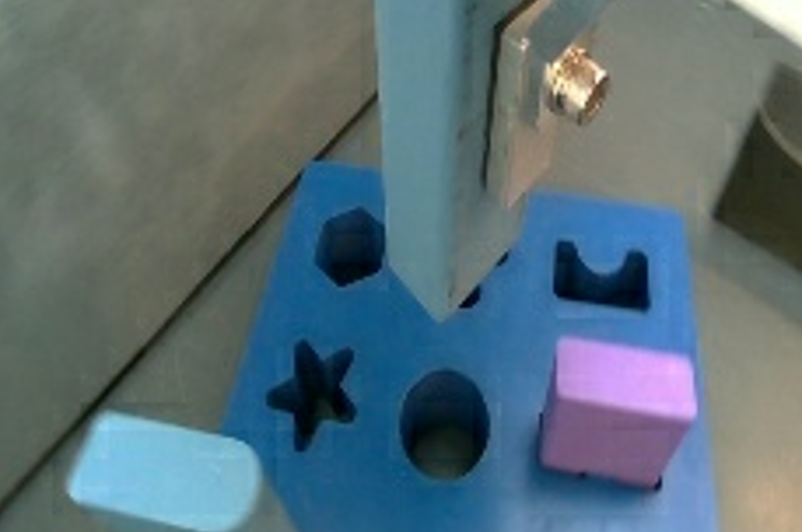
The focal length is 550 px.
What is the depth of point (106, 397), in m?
0.326
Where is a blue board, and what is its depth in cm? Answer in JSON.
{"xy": [365, 505], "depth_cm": 24.2}
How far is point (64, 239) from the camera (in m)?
0.313
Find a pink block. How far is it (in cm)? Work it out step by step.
Location: (621, 411)
Opposite edges: (546, 399), (687, 424)
Size in pixels = √((687 - 546)² + (424 - 399)²) = 143 px
True size ≈ 5.3 cm
Depth = focal length × true size / size in pixels = 550 × 5.3 / 143 = 20.4 cm
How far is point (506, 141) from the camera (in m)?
0.132
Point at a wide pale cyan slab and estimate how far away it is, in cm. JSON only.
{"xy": [190, 505], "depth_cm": 14.4}
